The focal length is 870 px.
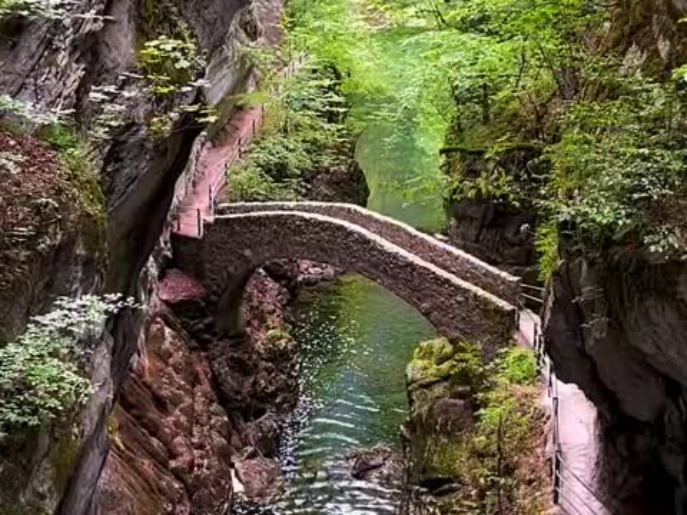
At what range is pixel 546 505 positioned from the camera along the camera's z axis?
1069 cm

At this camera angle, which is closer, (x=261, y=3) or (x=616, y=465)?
(x=616, y=465)

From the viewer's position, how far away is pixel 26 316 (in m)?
6.60

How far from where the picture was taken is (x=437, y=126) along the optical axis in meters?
23.9

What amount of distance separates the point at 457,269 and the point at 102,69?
8.87 metres

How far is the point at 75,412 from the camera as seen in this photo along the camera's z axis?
23.1ft

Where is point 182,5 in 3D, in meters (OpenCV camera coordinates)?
(-2.05, -3.22, 10.99)

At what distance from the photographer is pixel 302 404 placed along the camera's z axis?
20.0 m

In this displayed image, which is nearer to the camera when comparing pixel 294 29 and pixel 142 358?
pixel 142 358

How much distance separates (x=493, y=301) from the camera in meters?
14.7

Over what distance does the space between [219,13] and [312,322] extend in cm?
1350

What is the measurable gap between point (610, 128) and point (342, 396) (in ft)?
43.0

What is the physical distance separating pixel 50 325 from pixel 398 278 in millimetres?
10805

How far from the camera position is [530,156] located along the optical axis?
18573 millimetres

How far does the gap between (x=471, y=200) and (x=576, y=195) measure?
1218 centimetres

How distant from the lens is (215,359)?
1890 cm

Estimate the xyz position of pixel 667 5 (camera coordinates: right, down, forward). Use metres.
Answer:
(3.16, -2.46, 8.52)

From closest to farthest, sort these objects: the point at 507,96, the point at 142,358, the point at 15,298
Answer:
the point at 15,298
the point at 142,358
the point at 507,96

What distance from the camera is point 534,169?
59.3ft

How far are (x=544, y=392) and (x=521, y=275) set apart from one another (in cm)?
639

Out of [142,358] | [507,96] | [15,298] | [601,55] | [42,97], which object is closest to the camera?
[15,298]

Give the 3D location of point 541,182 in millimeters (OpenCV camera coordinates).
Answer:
(3763, -1427, 16552)

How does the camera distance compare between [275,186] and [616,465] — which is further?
[275,186]
